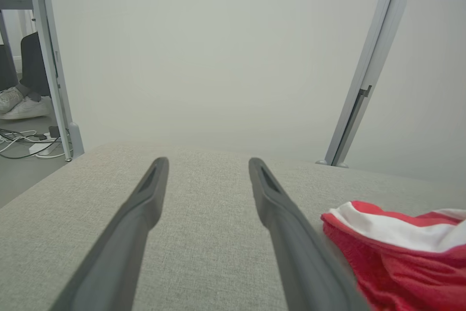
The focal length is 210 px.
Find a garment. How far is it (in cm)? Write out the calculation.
Pixel: (34, 80)
Opposite edges: (24, 37), (35, 92)
Size in pixels = sqrt((35 - 24)^2 + (92 - 37)^2) = 56 px
Real size: about 37.4 cm
Depth = focal length * real size / size in pixels = 210 * 37.4 / 56 = 140.2 cm
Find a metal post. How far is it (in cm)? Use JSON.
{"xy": [1, 26], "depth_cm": 135.7}
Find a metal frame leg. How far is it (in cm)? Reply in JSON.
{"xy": [41, 29], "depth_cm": 72.5}
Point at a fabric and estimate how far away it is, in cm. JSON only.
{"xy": [419, 257], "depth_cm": 15.8}
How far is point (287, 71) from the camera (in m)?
0.629
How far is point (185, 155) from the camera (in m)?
0.425
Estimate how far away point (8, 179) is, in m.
0.899
